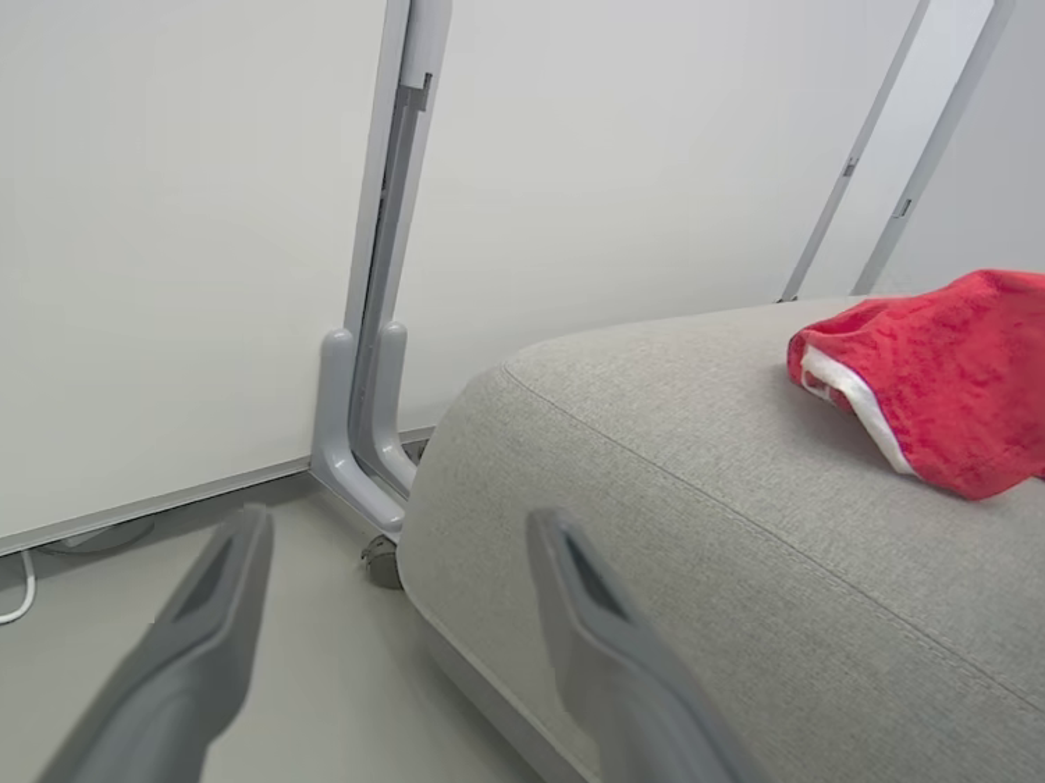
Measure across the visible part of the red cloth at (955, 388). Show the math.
Real size ≈ 12.3 cm
Edges: (947, 286), (964, 496)
Apparent size = sqrt((964 - 947)^2 + (496 - 286)^2) = 211 px
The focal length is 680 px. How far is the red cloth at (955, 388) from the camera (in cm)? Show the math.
Distance = focal length * real size / apparent size = 680 * 12.3 / 211 = 39.6 cm
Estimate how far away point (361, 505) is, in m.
0.796
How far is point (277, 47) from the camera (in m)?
0.556
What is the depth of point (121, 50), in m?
0.485
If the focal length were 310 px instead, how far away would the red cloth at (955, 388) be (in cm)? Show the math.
Distance = focal length * real size / apparent size = 310 * 12.3 / 211 = 18.1 cm
